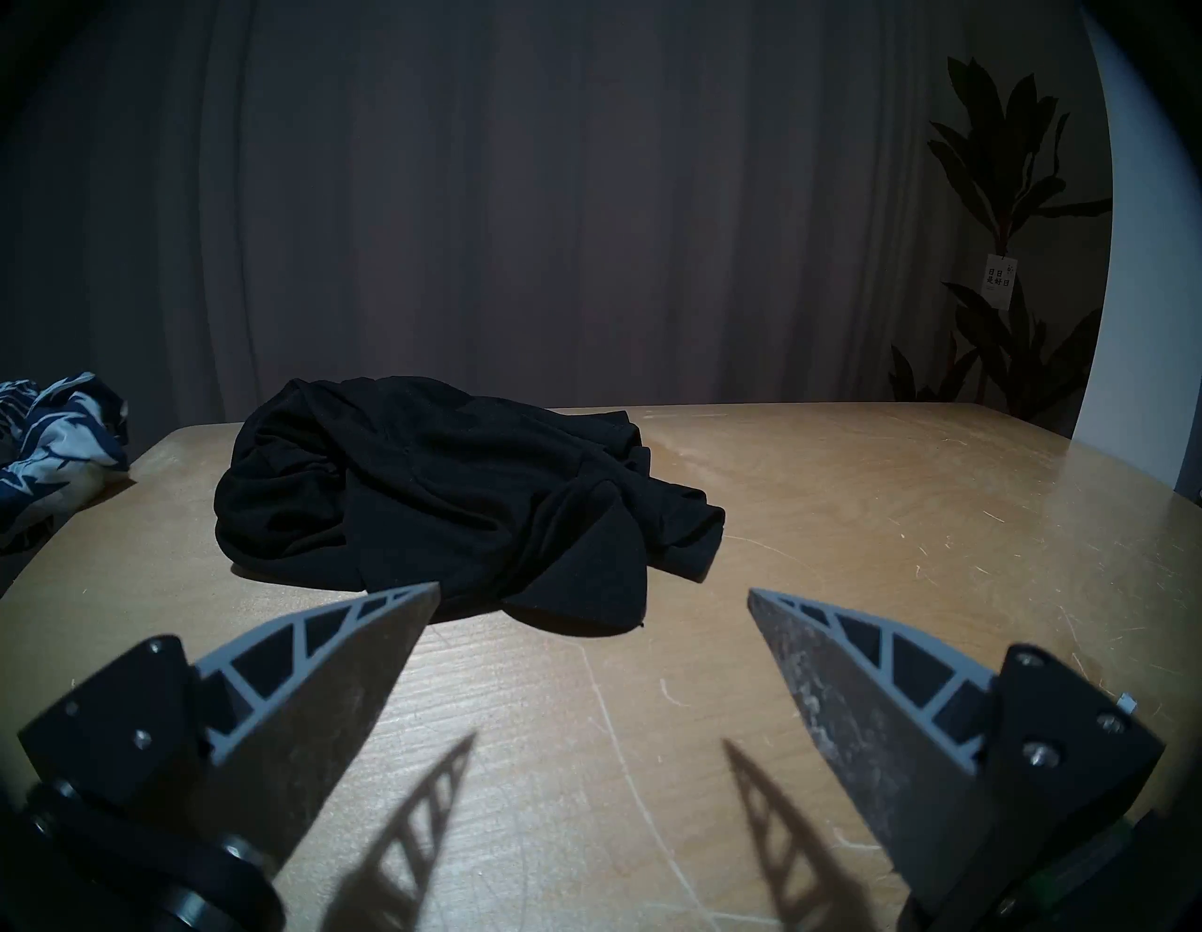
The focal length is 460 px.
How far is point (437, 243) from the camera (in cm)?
88.3
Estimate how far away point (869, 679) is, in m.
0.07
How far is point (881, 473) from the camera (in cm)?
40.7
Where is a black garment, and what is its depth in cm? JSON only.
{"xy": [455, 493], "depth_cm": 21.4}
